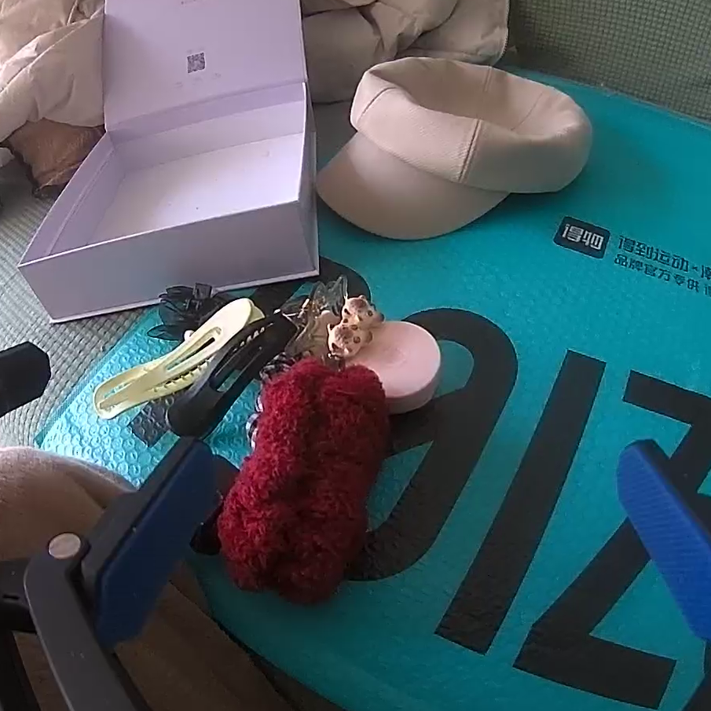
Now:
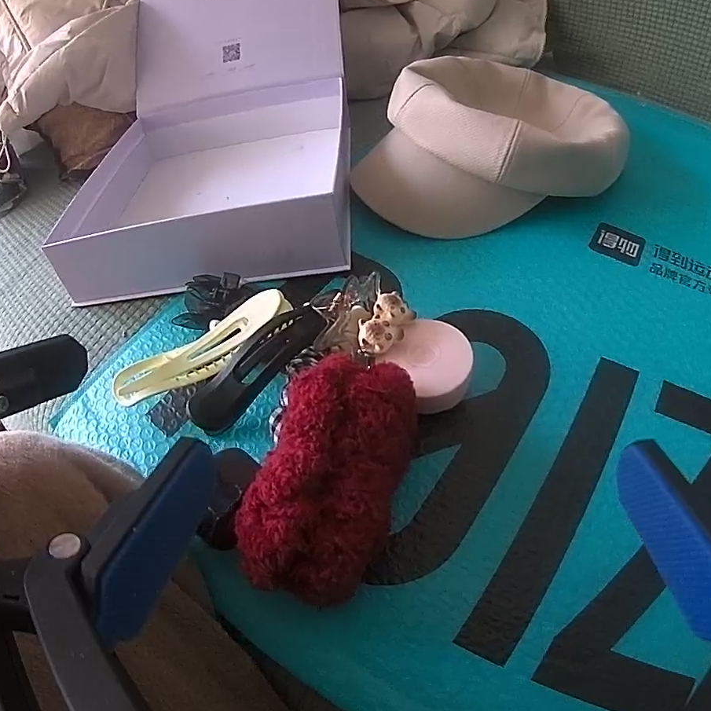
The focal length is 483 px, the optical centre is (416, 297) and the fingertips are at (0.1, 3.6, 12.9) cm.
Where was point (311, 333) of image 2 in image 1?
[282, 339]
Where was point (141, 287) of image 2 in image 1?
[116, 301]
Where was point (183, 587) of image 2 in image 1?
[180, 588]
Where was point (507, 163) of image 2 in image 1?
[469, 163]
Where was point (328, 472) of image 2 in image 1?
[304, 474]
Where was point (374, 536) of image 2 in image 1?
[352, 533]
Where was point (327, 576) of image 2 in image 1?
[308, 574]
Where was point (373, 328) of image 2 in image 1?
[342, 332]
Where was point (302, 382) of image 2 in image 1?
[274, 389]
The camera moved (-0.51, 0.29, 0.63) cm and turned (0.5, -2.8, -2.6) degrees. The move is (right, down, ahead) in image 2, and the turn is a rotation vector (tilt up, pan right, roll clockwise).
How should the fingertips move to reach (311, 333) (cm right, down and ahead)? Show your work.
Same point in image 1: (282, 339)
Lens distortion: small
With the camera's turn undone = (282, 339) rotated by (-0.5, 2.8, 2.6) degrees = (305, 337)
Shift in x = 305 − 311 = -6 px, too small to triangulate
Depth ≈ 24.2 cm
Right of the camera ≈ -5.4 cm
Down from the camera ≈ 1.9 cm
From the fingertips = (right, down, depth) − fingertips = (-5.4, 1.9, 24.2) − (0.1, 3.6, 12.9) = (-5.5, -1.7, 11.3) cm
Would closing now pinch that exact spot? no
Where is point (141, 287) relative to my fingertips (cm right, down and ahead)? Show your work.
Same point in image 1: (116, 301)
Lens distortion: too large to triangulate
Depth ≈ 29.7 cm
Right of the camera ≈ -19.1 cm
Down from the camera ≈ -0.6 cm
From the fingertips = (right, down, depth) − fingertips = (-19.1, -0.6, 29.7) − (0.1, 3.6, 12.9) = (-19.2, -4.2, 16.8) cm
Would closing now pinch that exact spot? no
